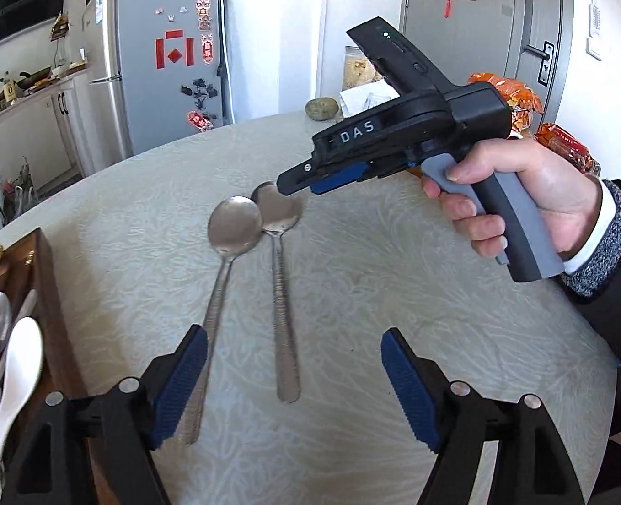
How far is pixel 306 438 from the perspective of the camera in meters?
0.119

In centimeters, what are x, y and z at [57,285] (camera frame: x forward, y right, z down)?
(16.5, -21.3, 2.7)

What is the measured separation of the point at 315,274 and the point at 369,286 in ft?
0.131

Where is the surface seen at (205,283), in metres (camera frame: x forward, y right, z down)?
(0.187, -0.073, 0.022)

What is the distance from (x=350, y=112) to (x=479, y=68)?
3.482 feet

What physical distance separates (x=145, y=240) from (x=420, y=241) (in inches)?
9.63

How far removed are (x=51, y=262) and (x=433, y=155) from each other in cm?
32.7

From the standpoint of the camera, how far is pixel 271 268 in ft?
0.667

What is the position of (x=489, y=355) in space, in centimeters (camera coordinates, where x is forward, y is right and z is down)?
(15.8, 12.6, 7.1)

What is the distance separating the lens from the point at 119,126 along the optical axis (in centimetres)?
61.6

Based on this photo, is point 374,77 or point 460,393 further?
point 374,77

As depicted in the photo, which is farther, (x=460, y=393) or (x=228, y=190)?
(x=228, y=190)

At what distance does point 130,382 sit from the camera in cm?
6.6

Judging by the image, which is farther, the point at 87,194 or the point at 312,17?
the point at 312,17

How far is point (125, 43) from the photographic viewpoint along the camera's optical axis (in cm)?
47.7

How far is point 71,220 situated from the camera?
22.9cm

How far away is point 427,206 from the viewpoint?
288 mm

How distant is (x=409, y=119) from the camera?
12.5 cm

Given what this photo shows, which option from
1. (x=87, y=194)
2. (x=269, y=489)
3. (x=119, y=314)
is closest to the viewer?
(x=269, y=489)

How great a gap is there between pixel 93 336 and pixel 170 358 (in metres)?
0.115

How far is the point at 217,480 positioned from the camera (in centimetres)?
9.7

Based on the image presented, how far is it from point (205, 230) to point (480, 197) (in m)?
0.213

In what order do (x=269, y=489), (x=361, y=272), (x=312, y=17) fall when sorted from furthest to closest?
1. (x=312, y=17)
2. (x=361, y=272)
3. (x=269, y=489)
